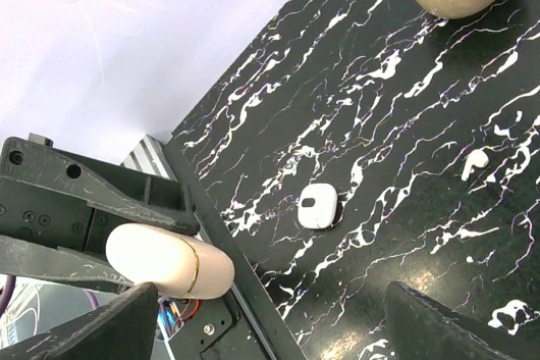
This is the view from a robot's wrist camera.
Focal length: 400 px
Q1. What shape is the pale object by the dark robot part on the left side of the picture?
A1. It is a rounded, elongated capsule shape.

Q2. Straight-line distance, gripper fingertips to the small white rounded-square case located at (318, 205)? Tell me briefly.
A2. Something like 317 mm.

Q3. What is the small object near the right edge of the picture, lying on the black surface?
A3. It looks like a white wireless earbud.

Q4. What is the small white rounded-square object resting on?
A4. A black surface with white marbling

